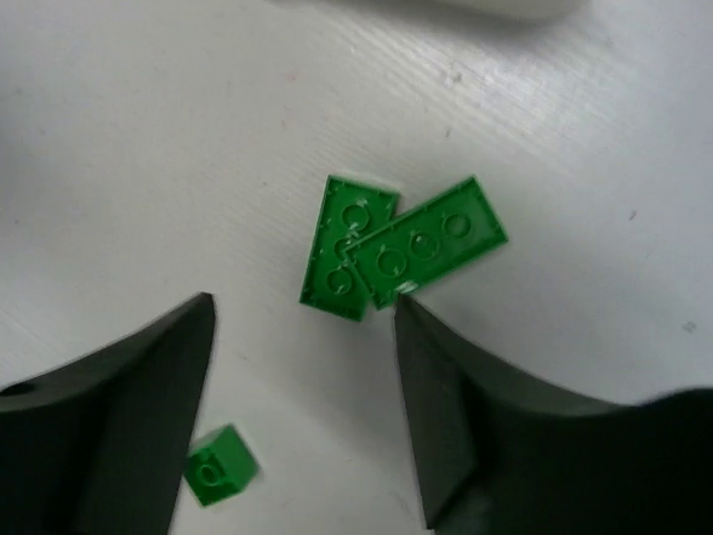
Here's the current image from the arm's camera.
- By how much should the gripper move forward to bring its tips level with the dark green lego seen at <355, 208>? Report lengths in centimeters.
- 7.1 cm along the approach axis.
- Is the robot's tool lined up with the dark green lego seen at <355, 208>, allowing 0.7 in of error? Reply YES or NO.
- NO
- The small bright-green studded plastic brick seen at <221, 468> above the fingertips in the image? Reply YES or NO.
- NO.
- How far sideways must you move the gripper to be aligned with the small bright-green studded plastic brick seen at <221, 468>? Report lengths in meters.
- Maybe 0.050 m left.
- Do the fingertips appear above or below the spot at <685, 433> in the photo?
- In the photo, the fingertips are above the spot at <685, 433>.
